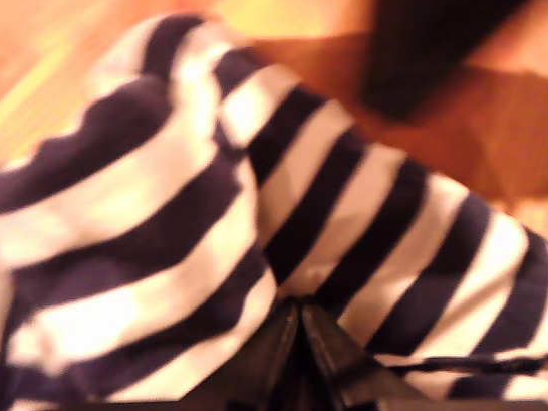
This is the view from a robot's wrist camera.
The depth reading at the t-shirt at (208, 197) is 13.8 cm.
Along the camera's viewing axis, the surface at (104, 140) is 13.4 cm out.
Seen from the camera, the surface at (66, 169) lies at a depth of 13.0 cm.
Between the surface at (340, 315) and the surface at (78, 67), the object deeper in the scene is the surface at (78, 67).
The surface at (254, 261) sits 13.7 cm from the camera.
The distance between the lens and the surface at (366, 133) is 19.4 cm.
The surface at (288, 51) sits 21.0 cm from the camera.
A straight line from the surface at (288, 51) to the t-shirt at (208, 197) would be 10.3 cm long.
